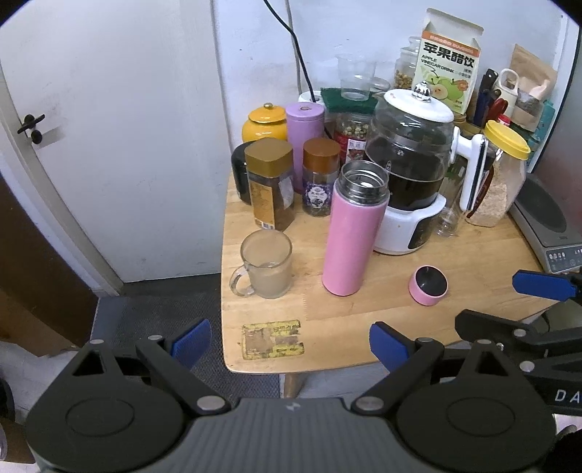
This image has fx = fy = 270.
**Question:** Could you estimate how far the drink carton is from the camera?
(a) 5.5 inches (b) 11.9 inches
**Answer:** b

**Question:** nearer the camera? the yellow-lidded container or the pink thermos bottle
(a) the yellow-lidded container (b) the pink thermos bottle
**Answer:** b

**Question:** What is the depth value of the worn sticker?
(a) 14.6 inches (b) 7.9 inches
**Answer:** a

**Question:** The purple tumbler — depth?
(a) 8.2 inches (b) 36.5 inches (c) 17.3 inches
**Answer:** c

